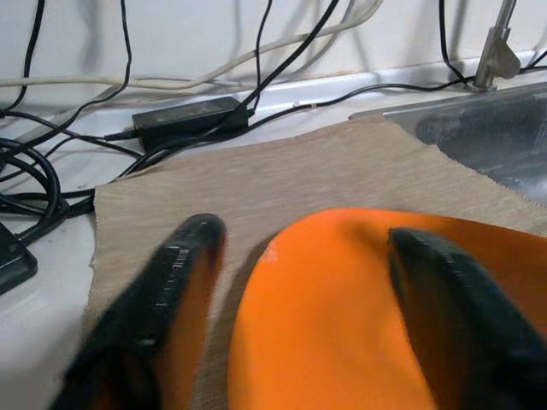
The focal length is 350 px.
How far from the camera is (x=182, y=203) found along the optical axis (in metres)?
0.308

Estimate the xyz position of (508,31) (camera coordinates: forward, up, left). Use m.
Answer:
(0.525, 0.270, -0.358)

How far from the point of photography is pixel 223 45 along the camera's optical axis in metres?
0.449

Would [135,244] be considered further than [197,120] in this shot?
No

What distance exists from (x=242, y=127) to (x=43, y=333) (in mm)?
315

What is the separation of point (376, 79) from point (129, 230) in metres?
0.452

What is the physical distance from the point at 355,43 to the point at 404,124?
0.504 ft

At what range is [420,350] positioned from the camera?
0.083m

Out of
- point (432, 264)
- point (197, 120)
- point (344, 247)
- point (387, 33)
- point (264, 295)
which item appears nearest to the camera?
point (432, 264)

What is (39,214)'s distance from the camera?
0.294 m

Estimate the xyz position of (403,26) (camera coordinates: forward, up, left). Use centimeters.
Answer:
(53.3, 28.0, -20.0)

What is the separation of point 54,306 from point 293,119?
1.176ft

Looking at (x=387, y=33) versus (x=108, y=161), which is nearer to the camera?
(x=108, y=161)

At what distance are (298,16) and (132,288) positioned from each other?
481 millimetres

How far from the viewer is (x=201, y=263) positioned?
78 mm

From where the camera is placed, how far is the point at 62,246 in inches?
10.91

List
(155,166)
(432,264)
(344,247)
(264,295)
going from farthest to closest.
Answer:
(155,166), (344,247), (264,295), (432,264)

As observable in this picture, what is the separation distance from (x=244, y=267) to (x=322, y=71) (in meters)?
0.390

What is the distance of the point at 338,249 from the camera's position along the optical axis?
0.237 meters

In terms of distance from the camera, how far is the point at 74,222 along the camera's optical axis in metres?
0.300

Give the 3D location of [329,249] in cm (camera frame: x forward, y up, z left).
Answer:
(23.7, -2.9, -3.7)

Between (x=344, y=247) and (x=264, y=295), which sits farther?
(x=344, y=247)

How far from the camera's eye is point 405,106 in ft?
1.657
